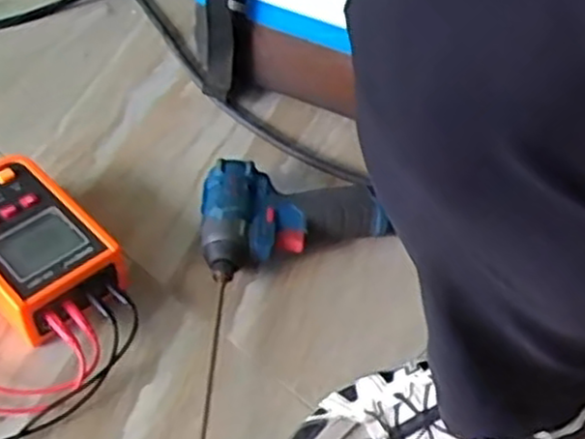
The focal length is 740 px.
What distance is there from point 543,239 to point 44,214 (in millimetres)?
498

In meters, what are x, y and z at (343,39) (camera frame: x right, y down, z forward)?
(0.053, -0.185, 0.762)

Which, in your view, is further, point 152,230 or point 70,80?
point 70,80

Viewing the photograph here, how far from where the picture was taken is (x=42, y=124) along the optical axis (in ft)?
2.598

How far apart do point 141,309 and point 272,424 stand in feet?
0.507

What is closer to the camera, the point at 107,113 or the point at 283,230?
the point at 283,230

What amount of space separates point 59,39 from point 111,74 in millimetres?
96

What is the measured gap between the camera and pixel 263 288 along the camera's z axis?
67.4cm

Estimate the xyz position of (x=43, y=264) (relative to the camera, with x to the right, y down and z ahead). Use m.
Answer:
(-0.207, 0.037, 0.609)

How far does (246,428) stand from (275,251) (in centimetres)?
17.4

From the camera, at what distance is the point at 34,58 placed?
884mm

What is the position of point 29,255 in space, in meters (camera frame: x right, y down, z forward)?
(-0.220, 0.030, 0.613)

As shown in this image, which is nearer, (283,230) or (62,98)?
(283,230)

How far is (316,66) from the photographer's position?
0.796 meters

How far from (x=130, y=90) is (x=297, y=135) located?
8.19 inches

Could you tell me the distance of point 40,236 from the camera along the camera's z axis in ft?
2.055

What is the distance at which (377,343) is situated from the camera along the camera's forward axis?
647 mm

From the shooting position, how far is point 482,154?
213 millimetres

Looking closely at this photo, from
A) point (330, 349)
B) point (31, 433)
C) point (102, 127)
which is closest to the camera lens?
point (31, 433)

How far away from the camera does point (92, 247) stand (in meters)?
0.629

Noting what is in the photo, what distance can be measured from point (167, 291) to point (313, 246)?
0.141 meters

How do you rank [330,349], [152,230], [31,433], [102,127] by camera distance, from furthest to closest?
[102,127], [152,230], [330,349], [31,433]

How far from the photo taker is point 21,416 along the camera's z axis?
1.900ft
